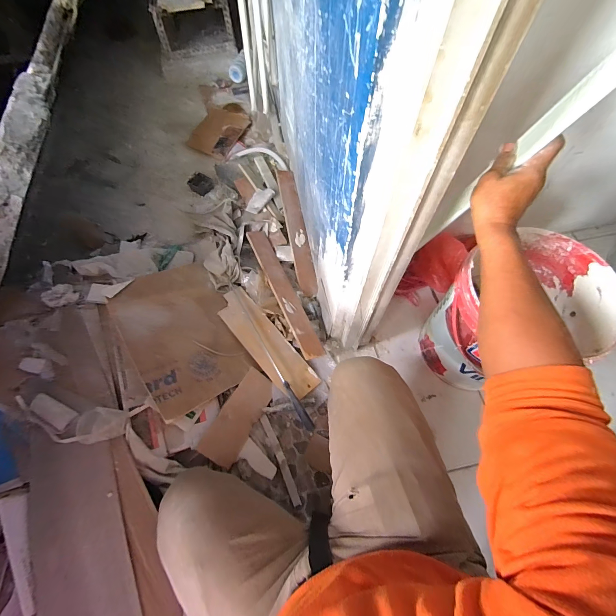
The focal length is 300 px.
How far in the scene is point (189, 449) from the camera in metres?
0.76

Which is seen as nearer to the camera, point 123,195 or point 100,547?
point 100,547

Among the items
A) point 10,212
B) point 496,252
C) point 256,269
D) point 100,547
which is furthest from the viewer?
point 256,269

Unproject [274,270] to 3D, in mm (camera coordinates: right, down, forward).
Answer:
(-112, -124, 986)

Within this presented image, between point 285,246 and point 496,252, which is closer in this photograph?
point 496,252

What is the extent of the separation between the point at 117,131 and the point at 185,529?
5.413ft

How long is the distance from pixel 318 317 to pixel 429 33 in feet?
2.48

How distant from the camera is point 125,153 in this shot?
4.339ft

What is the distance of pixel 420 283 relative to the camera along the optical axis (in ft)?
3.38

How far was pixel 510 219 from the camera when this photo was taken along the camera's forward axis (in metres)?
0.39

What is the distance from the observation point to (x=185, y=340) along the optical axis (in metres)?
0.82

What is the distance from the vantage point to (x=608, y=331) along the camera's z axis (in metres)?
0.61

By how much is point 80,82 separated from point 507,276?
7.106 ft

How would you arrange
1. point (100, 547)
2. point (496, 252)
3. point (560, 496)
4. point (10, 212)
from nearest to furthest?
point (560, 496) < point (496, 252) < point (100, 547) < point (10, 212)

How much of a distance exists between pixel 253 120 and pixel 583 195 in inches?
53.75

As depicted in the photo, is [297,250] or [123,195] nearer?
[297,250]

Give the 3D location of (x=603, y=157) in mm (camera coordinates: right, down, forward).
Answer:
(841, -429, 850)

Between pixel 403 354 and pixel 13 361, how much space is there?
3.396 feet

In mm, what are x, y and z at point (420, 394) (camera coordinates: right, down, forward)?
(332, 256, 879)

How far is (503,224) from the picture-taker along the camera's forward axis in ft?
1.27

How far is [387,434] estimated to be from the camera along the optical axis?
0.50 metres

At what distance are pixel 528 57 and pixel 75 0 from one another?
1684 mm

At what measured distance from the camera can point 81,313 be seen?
825 mm
